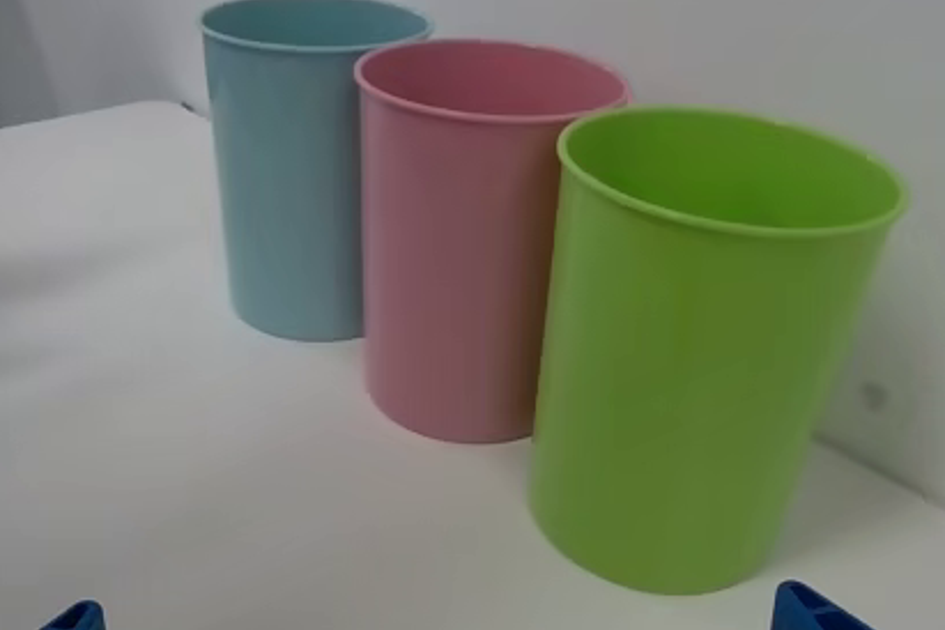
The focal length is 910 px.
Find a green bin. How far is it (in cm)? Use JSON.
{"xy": [697, 313], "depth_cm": 39.7}
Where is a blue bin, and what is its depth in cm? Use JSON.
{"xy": [283, 104], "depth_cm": 58.1}
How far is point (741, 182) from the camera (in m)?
0.500
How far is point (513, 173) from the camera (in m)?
0.489
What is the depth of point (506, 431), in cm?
59.4
